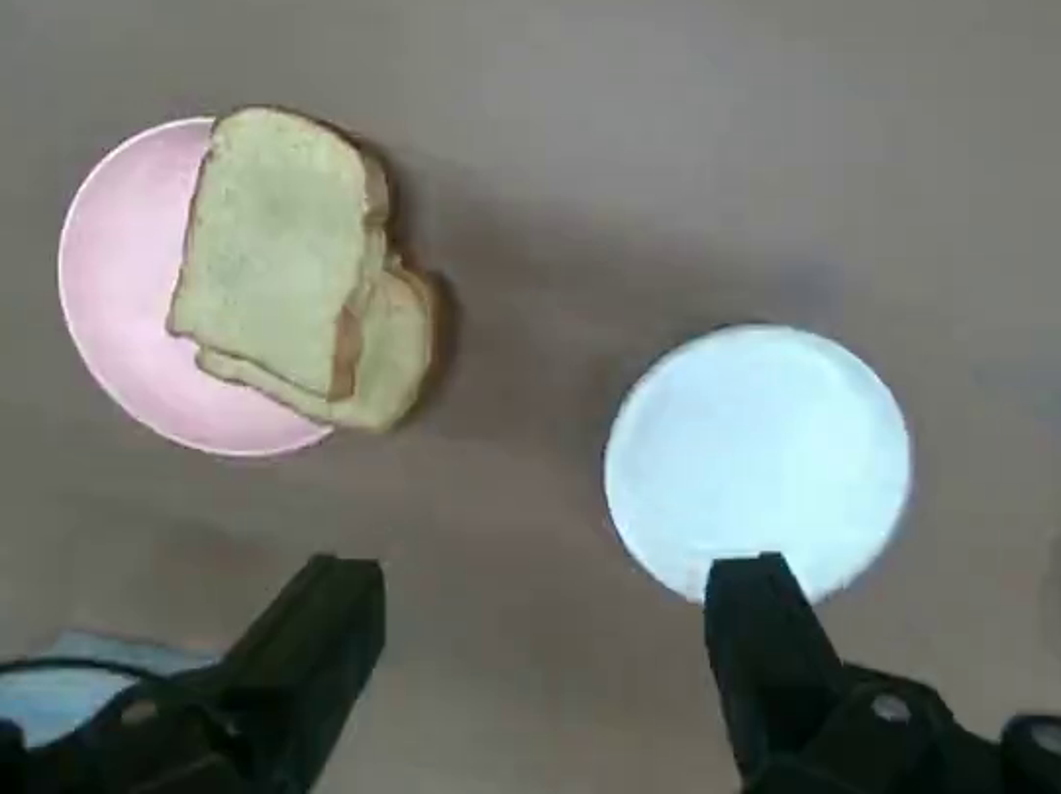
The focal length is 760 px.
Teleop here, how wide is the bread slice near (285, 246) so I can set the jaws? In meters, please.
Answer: I'd say 0.107 meters.
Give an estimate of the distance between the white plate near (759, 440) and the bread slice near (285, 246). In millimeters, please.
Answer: Looks like 301 millimeters.
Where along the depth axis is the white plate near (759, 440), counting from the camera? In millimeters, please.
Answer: Roughly 473 millimeters.
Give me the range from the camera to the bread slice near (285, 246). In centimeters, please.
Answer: I'd say 41.4 centimeters.
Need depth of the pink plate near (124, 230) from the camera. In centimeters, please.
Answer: 44.5 centimeters or so.
